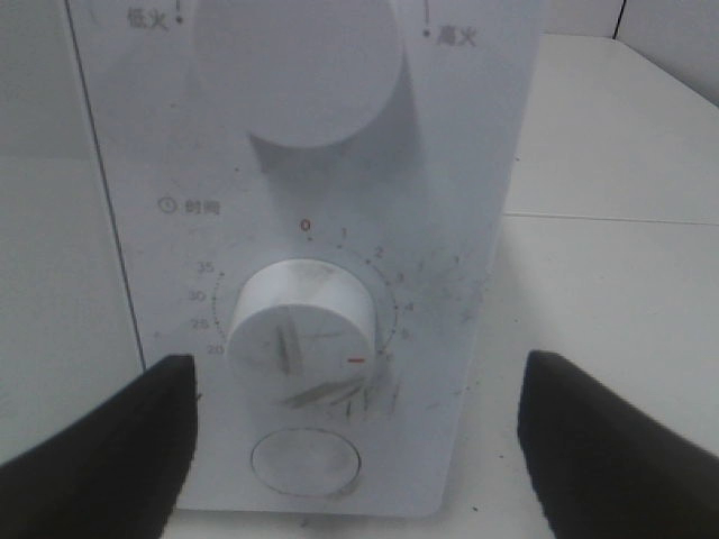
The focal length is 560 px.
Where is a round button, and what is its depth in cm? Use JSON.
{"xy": [307, 464], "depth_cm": 18.6}
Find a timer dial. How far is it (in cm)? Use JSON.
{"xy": [305, 325], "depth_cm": 13.2}
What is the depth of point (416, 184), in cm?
12.9
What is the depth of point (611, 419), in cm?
8.8
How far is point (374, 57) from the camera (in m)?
0.098
